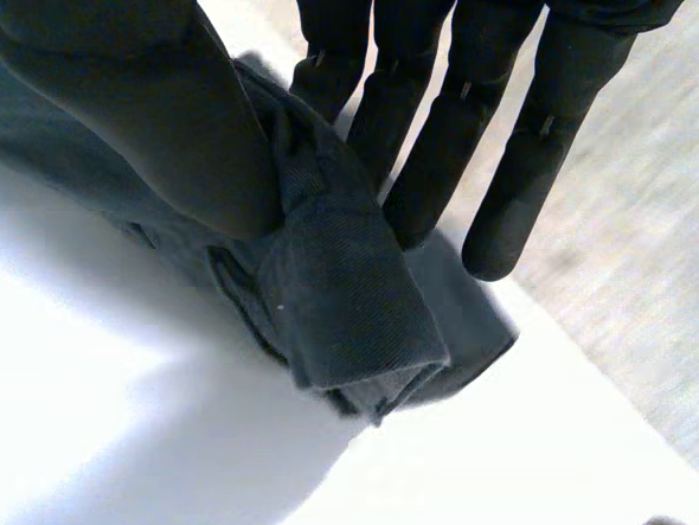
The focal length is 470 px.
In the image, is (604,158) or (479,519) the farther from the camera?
(604,158)

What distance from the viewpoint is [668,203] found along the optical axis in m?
0.50

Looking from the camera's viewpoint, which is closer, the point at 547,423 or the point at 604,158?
the point at 547,423

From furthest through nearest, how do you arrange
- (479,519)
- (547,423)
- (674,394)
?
(674,394), (547,423), (479,519)

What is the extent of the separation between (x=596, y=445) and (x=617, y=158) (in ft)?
1.02

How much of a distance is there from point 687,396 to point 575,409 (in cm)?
17.9

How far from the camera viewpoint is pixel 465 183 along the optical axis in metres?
0.62

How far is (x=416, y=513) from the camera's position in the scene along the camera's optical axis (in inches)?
9.33

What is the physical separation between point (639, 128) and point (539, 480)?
0.40 meters

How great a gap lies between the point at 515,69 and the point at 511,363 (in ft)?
1.19

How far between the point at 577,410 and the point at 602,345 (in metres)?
0.15

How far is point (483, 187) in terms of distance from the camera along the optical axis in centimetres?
60.9

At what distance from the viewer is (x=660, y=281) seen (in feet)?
1.68

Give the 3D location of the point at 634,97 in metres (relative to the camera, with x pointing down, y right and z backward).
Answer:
(-0.178, 0.308, -0.504)

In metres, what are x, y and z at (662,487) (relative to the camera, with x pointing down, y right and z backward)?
(0.212, 0.294, -0.437)

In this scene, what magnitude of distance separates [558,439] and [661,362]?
0.24 metres

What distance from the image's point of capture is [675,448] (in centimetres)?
52.6

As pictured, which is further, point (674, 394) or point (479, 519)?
point (674, 394)

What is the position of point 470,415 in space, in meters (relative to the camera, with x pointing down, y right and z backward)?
(0.107, 0.085, -0.325)

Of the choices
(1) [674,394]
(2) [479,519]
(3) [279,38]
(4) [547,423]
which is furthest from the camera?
(3) [279,38]

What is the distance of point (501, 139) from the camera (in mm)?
588

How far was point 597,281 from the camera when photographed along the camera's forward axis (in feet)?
1.80

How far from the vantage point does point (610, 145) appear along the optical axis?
1.715ft
